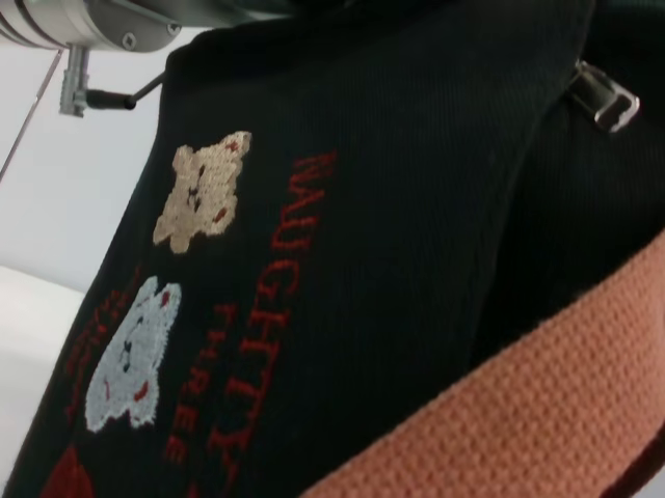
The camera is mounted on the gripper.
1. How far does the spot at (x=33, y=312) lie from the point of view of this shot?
54.3 centimeters.
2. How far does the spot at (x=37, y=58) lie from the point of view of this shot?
59.8 centimeters.
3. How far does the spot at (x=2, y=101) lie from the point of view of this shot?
59.5 centimeters.
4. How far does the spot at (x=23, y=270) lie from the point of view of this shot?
64.6 centimeters.
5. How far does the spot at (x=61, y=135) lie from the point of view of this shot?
62.6 centimeters.
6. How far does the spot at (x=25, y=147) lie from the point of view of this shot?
61.5 centimeters.
